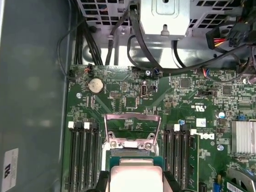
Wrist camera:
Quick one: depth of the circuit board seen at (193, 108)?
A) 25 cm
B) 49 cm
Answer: A) 25 cm
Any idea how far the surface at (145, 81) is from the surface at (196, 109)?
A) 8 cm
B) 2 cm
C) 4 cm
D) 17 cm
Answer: A) 8 cm
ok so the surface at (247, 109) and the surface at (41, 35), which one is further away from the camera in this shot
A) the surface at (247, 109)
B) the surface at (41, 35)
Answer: A) the surface at (247, 109)
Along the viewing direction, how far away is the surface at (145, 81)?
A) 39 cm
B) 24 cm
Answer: B) 24 cm
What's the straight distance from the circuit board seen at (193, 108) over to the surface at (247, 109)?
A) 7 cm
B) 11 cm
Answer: A) 7 cm
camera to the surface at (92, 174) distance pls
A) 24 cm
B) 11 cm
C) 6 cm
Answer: A) 24 cm
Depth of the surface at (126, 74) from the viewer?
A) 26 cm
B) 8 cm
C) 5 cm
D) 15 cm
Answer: A) 26 cm
